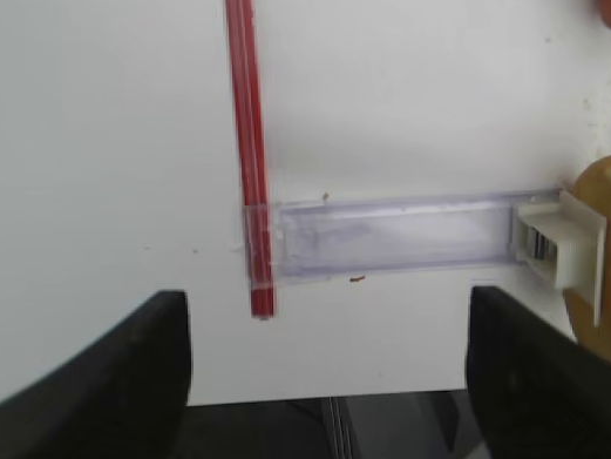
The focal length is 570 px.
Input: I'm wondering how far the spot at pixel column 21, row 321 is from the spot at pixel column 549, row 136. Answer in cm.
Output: 25.2
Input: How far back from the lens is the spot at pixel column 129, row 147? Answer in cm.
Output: 24.5
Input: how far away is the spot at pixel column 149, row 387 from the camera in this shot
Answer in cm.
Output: 9.9
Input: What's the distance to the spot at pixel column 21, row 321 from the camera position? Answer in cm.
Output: 27.4
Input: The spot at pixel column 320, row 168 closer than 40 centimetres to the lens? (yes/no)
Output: Yes.
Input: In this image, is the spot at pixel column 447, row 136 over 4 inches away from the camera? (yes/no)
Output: Yes.
